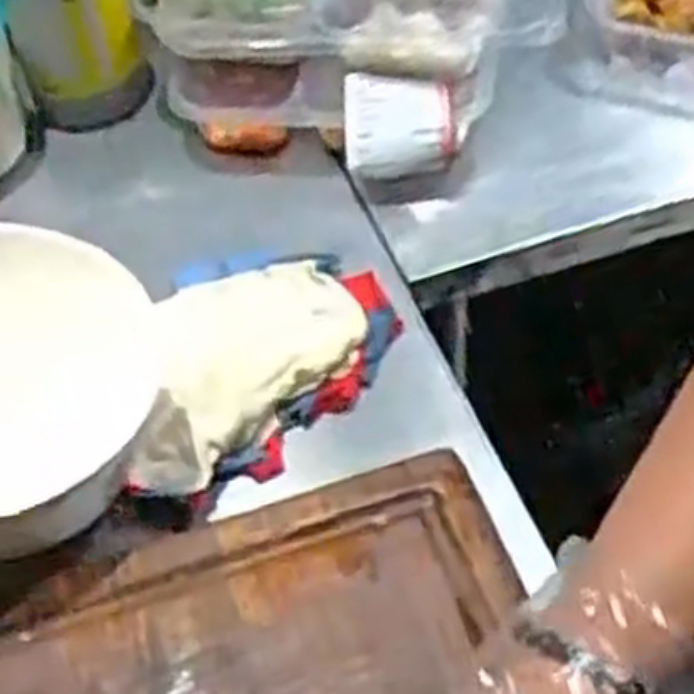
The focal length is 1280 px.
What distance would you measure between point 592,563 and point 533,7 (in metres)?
0.435

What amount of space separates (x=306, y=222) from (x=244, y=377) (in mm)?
149

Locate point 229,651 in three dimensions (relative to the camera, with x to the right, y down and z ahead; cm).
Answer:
(-4.6, 12.0, 50.4)

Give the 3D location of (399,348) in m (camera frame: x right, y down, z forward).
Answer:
(0.026, 0.001, 0.654)

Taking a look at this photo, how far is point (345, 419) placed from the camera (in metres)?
0.633

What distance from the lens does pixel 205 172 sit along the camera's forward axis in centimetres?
73.7

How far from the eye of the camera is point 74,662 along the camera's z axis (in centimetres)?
50.2

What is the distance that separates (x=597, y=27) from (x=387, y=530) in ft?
1.257

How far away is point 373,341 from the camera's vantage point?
650mm

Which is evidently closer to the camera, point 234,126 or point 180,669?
point 180,669

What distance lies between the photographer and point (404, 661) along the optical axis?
501 mm

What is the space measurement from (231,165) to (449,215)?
0.422 ft

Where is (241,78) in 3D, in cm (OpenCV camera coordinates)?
(-5.9, -14.9, 70.7)

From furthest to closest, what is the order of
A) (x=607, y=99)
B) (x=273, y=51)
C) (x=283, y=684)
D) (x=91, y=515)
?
(x=607, y=99), (x=273, y=51), (x=91, y=515), (x=283, y=684)

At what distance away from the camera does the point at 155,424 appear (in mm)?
600

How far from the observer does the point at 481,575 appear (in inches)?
20.29

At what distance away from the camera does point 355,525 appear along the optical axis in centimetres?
53.8

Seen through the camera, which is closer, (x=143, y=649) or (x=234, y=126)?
(x=143, y=649)

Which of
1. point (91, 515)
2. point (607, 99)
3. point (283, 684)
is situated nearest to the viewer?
point (283, 684)

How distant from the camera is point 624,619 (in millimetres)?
398

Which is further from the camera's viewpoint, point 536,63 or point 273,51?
point 536,63

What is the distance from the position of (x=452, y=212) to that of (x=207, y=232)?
0.141m

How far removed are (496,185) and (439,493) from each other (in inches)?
9.75
